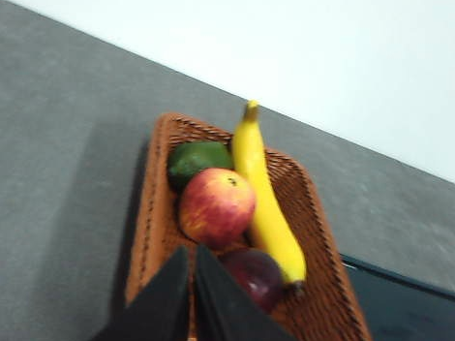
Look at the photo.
Operator: Along the gripper's pointing direction, how far is the fingertip plane from the green fruit? (in millimetres)
Robot: To be level with the green fruit, the gripper must still advance 304 mm.
Operator: Exercise: find the lateral displacement from the fingertips to the green fruit. (in millimetres)
Robot: In the left-right direction, the green fruit is displaced from the claw by 4 mm to the right.
Operator: lateral delta fingertips to the plum
(in millimetres)
Robot: Lining my fingers up with the plum takes a sideways move of 46 mm to the right.
Operator: How far is the plum in front of your fingers, counting only the direction they point? (in millimetres)
Robot: Along the gripper's pointing direction, the plum lies ahead of the fingertips by 172 mm.
